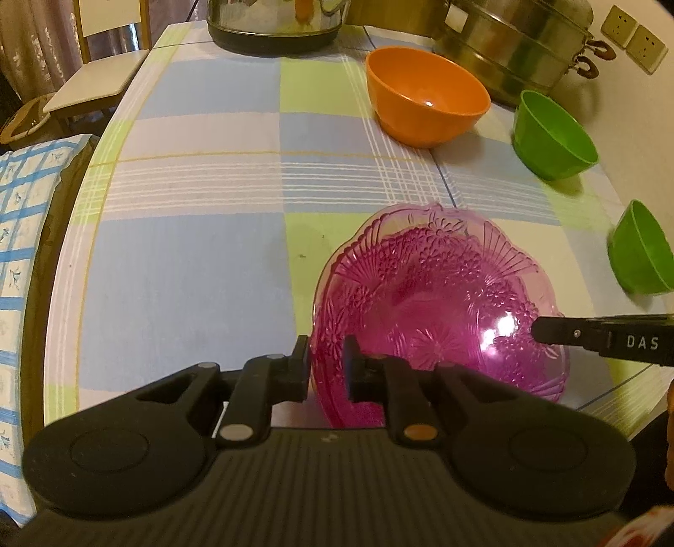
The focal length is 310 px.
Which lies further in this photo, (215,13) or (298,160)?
(215,13)

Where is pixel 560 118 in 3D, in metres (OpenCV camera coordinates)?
(0.363, -0.235, 0.354)

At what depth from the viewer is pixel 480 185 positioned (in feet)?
1.075

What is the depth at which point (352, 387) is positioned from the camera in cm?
9.6

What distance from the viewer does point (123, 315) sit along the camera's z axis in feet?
0.653

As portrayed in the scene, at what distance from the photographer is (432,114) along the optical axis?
0.264 m

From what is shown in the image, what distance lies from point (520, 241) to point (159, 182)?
376 mm

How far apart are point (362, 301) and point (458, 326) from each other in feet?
0.252

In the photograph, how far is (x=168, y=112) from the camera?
0.988 ft

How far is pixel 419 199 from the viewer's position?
11.89 inches

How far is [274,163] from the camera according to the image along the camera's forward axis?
28.8 cm

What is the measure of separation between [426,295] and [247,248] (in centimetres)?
14.1

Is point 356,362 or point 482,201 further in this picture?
point 482,201

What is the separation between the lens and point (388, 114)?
29.9 cm

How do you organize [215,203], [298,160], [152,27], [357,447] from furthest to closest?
[152,27]
[298,160]
[215,203]
[357,447]

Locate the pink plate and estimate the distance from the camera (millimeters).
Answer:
(438,303), 214 millimeters

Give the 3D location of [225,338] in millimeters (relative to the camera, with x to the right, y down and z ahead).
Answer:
(-73, 50, 209)

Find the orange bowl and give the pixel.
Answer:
[426, 101]

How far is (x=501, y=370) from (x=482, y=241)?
92 millimetres
